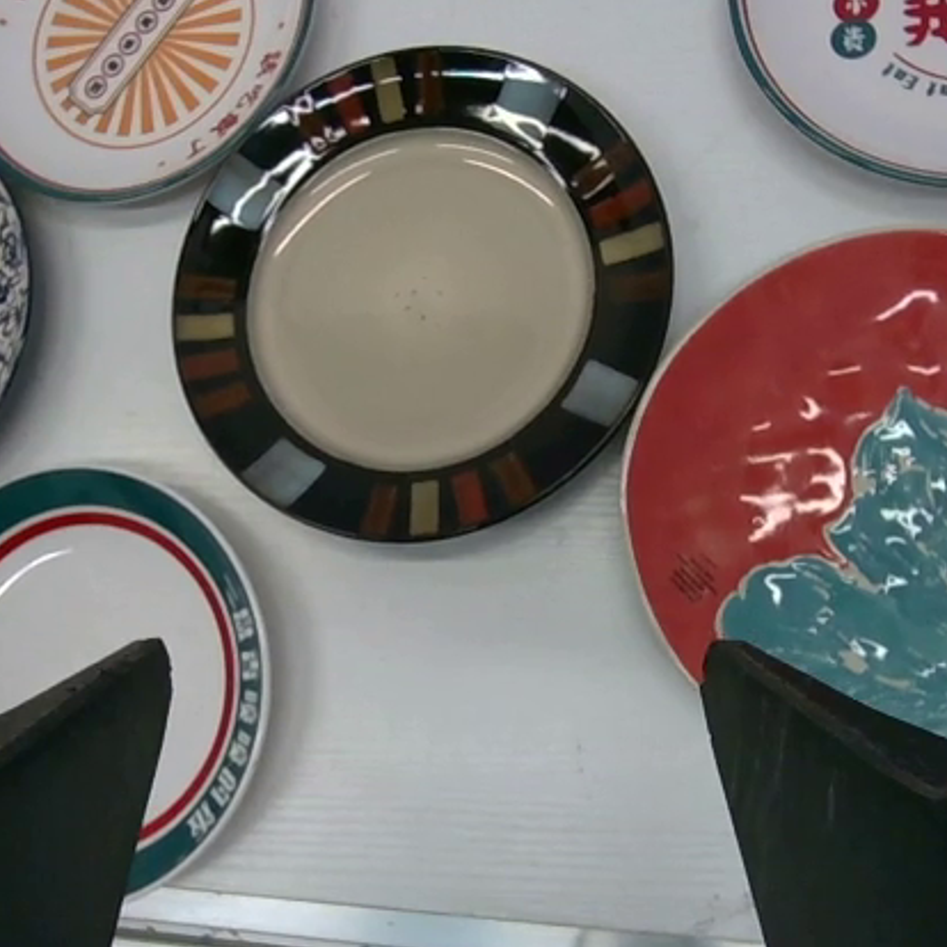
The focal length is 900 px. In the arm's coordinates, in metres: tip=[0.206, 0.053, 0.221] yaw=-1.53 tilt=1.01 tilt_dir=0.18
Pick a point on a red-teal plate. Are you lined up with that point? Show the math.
Red-teal plate: at (936, 495)
Going straight down, the gripper lands at: (564, 661)
Gap right in the image: about 0.146 m
Gap up in the image: about 0.061 m
Image right, in the arm's axes = (cos(yaw), sin(yaw)) = (cos(-1.53), sin(-1.53)) = (0.041, -0.999)
Image up, in the arm's axes = (-sin(yaw), cos(yaw)) = (0.999, 0.041)
Move = gap right * image right + gap up * image up = 0.146 * (0.041, -0.999) + 0.061 * (0.999, 0.041) = (0.067, -0.143) m
Goal = tip + move = (0.206, 0.053) + (0.067, -0.143) = (0.273, -0.090) m
Distance to move = sqrt(0.067^2 + (-0.143)^2) = 0.158 m
Lined up (within 0.02 m)? 0.158 >= 0.02, so no
